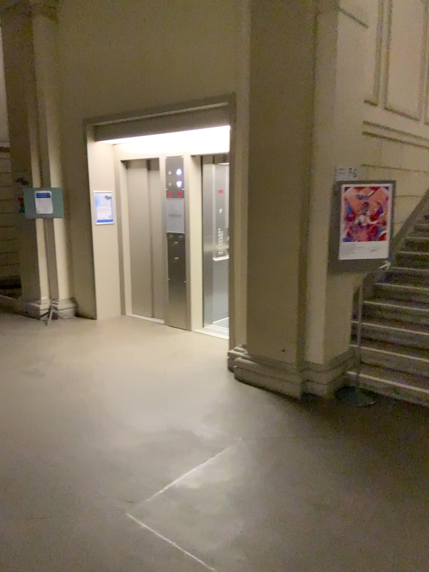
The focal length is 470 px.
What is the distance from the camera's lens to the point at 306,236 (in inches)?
155

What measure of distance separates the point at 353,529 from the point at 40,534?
62.9 inches

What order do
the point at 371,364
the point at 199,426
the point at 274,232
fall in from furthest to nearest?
the point at 371,364
the point at 274,232
the point at 199,426

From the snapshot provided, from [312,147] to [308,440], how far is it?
224 cm

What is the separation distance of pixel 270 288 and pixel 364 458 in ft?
5.27

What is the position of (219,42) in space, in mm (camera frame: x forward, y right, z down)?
(4656, 53, -2332)

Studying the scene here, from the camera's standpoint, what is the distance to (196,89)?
4.89m

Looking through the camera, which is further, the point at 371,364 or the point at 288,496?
the point at 371,364

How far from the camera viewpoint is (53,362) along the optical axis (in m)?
4.84

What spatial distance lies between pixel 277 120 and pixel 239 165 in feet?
1.92

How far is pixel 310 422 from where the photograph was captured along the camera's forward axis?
3586 millimetres

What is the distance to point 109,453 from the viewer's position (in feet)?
10.3

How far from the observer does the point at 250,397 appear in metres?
4.04

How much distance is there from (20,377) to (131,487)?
6.99 feet

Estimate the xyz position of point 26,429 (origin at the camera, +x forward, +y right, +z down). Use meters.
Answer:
(3.48, -1.37, 1.10)

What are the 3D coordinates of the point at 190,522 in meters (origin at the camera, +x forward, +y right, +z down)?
(2.50, -0.12, 1.28)

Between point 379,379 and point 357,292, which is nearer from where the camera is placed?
point 379,379

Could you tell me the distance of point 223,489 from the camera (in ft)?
9.12

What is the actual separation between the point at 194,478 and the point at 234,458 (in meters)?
0.34

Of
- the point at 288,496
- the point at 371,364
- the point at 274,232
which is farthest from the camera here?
the point at 371,364

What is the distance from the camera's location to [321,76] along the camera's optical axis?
370 centimetres

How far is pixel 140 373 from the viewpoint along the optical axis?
15.0 feet
